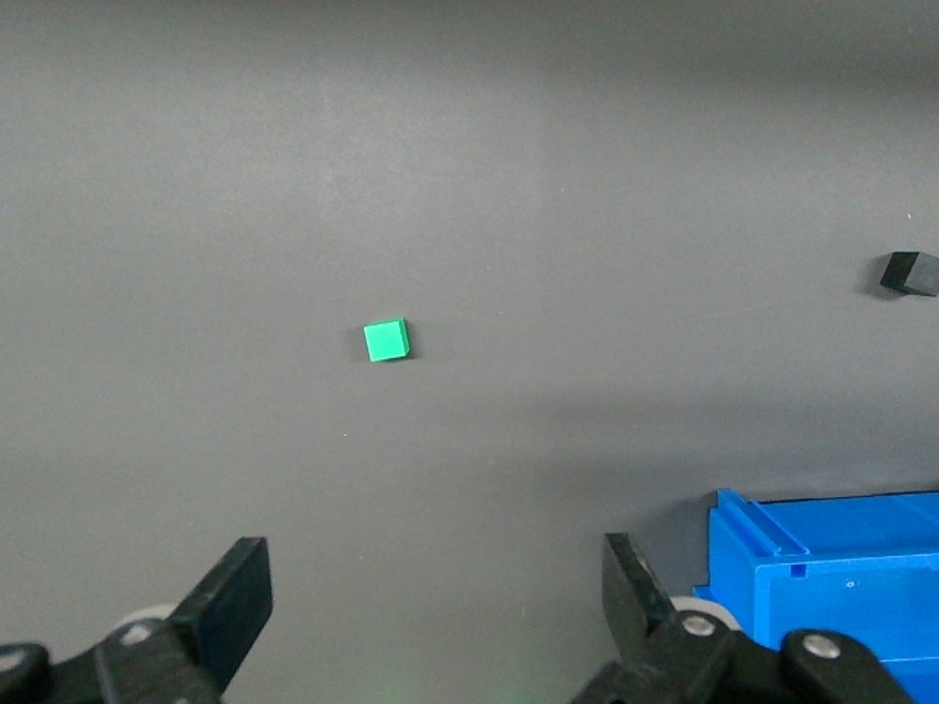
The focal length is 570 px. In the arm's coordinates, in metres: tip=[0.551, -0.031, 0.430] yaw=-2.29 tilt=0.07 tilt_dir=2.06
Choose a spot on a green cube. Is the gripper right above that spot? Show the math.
Green cube: at (386, 338)
Spot straight below the gripper: (474, 355)
Offset right in the image ≈ -0.086 m
Offset up in the image ≈ 0.023 m
Image right, in the arm's axes = (cos(yaw), sin(yaw)) = (cos(-2.29), sin(-2.29)) = (-0.659, -0.752)
Image up, in the arm's axes = (-sin(yaw), cos(yaw)) = (0.752, -0.659)
Move = offset right × image right + offset up × image up = -0.086 × (-0.659, -0.752) + 0.023 × (0.752, -0.659) = (0.074, 0.050) m
New position = tip + move = (0.551, -0.031) + (0.074, 0.050) = (0.625, 0.019) m
Distance to move = √(0.074² + 0.050²) = 0.089 m
Lined up (within 0.02 m)? 0.089 ≥ 0.02, so no
